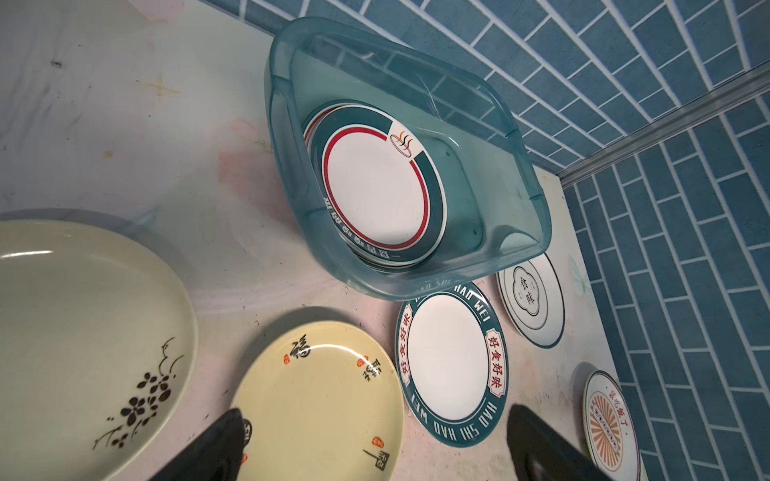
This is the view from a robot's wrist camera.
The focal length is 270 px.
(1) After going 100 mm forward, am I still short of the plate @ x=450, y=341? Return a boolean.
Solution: true
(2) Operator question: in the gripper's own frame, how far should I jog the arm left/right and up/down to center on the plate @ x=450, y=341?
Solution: 92 mm to the right and 149 mm down
